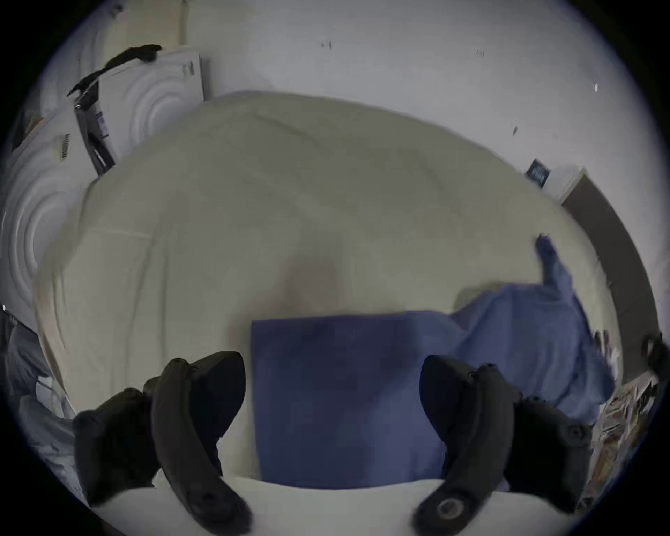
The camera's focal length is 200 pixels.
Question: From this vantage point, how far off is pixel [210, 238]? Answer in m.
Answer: 0.163 m.

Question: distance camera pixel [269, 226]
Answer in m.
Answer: 0.178 m.

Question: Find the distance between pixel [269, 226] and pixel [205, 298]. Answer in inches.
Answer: 3.4 in.

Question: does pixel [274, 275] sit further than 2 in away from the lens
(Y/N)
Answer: Y.

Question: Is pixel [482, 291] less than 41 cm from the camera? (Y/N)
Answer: Y.

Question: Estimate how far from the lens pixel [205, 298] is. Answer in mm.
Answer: 135 mm.

